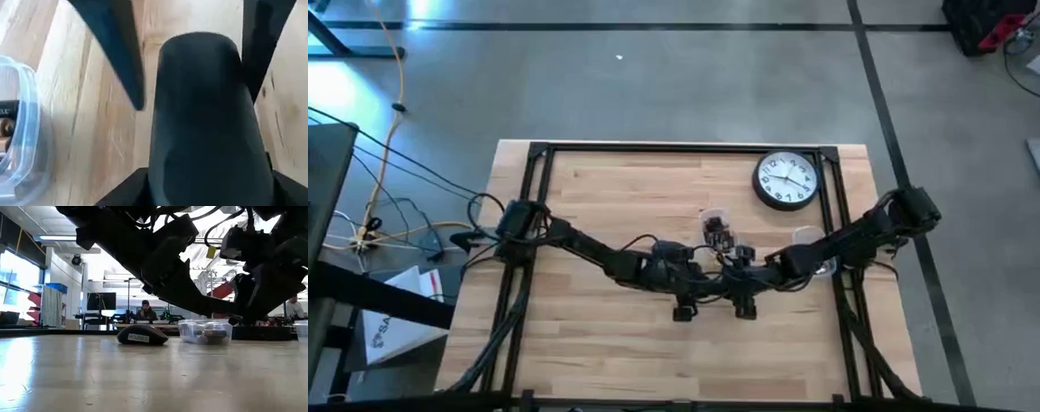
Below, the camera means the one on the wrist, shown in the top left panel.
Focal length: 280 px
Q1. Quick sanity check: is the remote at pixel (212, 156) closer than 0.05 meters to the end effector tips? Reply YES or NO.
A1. YES

